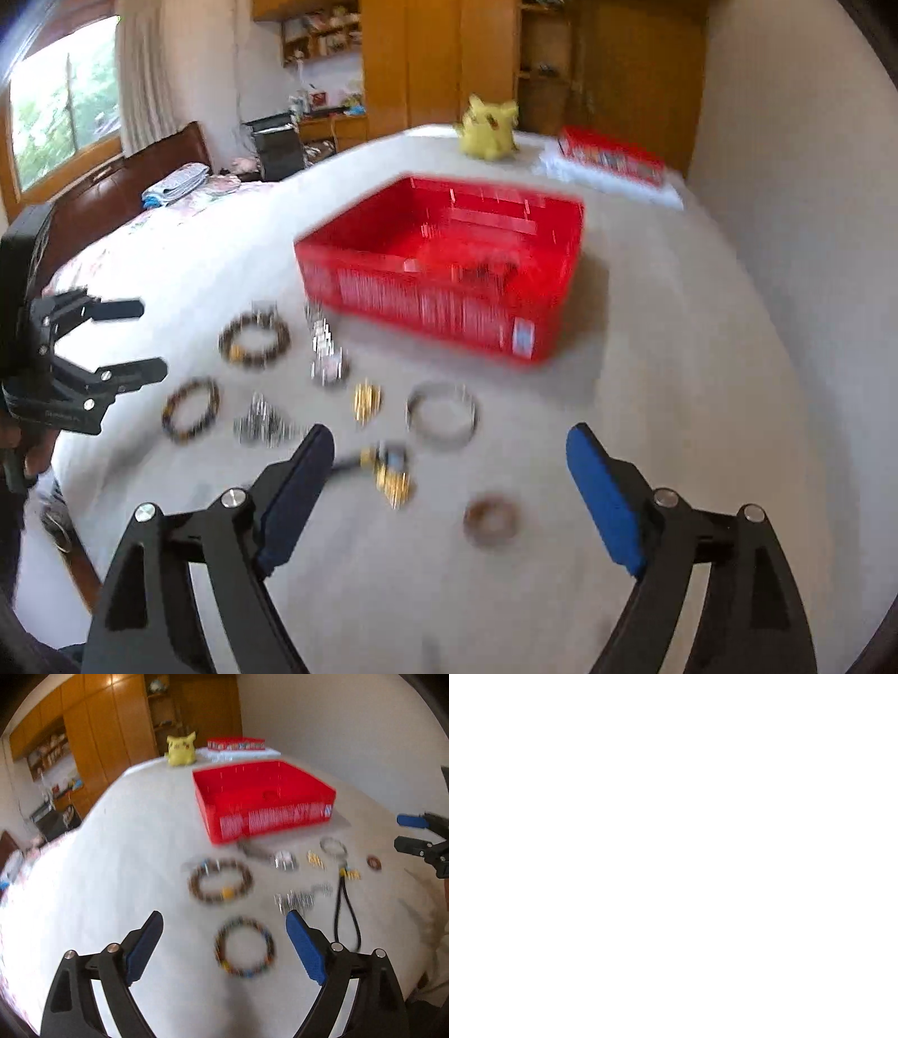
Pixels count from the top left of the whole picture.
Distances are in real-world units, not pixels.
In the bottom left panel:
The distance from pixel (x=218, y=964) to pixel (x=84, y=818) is 2788mm.
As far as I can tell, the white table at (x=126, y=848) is 299mm from the camera.
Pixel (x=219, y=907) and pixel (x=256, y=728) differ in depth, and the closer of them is pixel (x=219, y=907).
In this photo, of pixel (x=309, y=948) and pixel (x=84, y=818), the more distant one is pixel (x=84, y=818).
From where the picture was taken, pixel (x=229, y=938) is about 172mm away.
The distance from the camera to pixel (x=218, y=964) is 153mm.
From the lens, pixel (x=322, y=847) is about 252mm away.
